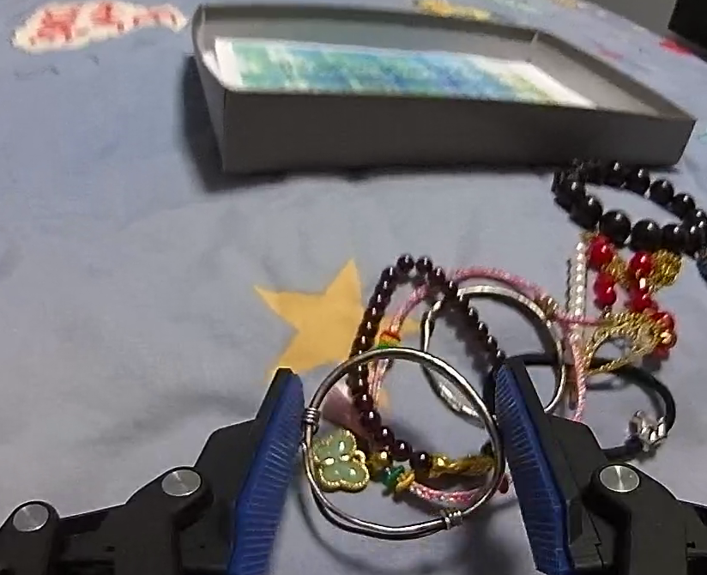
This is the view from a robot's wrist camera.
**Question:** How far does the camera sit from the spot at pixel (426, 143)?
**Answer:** 0.223 m from the camera.

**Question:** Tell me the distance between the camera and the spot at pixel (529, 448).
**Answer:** Estimated at 0.085 m.

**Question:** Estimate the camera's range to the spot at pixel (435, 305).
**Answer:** About 0.166 m.

